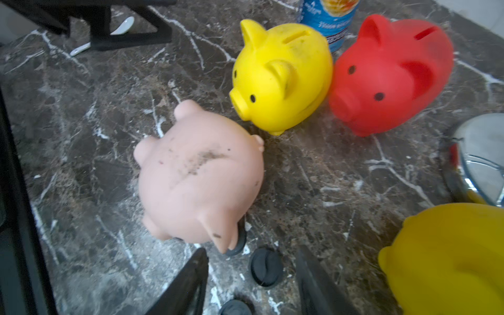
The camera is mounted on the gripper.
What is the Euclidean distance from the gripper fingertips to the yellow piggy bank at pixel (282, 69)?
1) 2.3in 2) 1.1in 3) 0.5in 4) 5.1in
4
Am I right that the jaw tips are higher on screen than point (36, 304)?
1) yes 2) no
1
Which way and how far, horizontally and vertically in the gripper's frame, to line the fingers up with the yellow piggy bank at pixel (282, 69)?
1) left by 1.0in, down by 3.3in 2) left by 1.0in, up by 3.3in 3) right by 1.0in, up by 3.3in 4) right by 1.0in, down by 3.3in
3
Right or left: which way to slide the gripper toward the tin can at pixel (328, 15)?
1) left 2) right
2
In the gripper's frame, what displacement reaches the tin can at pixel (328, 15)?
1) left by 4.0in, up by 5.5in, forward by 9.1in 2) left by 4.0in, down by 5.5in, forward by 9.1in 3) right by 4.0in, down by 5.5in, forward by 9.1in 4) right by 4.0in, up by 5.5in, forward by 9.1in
4
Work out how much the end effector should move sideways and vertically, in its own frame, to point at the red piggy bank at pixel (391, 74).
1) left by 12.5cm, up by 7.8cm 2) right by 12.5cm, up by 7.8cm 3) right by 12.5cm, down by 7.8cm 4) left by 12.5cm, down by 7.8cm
2
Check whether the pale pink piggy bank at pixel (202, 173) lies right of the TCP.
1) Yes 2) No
2
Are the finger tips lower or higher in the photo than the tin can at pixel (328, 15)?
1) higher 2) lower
2
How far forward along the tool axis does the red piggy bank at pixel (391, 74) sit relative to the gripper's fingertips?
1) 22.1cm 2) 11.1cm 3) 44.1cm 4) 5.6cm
2
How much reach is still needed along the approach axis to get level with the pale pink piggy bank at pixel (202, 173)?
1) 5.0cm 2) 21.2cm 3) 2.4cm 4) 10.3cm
1
